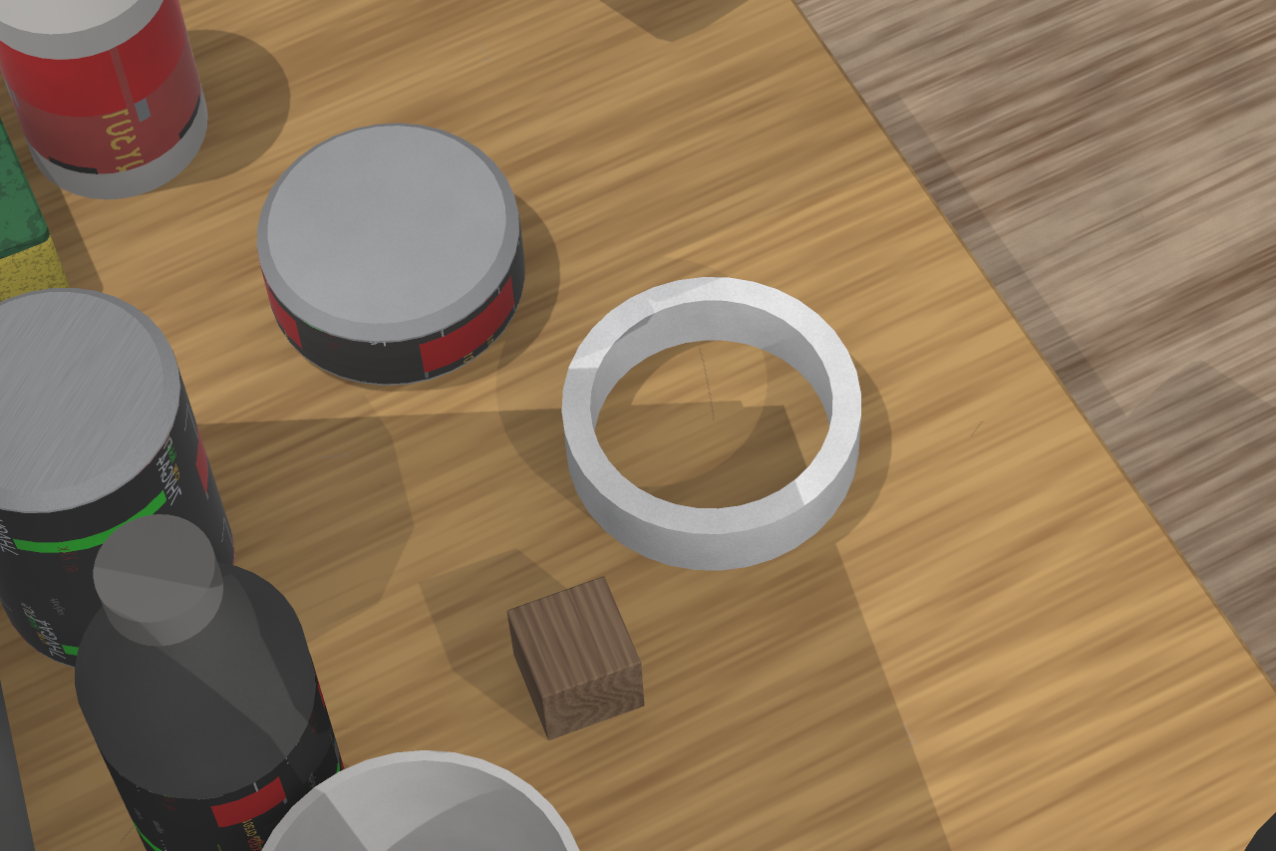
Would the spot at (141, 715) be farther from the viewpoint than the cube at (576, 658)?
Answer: no
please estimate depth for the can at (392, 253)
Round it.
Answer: The camera sees the can at (392, 253) at a depth of 94 centimetres.
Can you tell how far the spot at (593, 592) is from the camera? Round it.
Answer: The spot at (593, 592) appears at a camera distance of 88 centimetres.
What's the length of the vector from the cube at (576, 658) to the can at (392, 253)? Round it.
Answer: In the real scene, the cube at (576, 658) and the can at (392, 253) are separated by 15 centimetres, point to point.
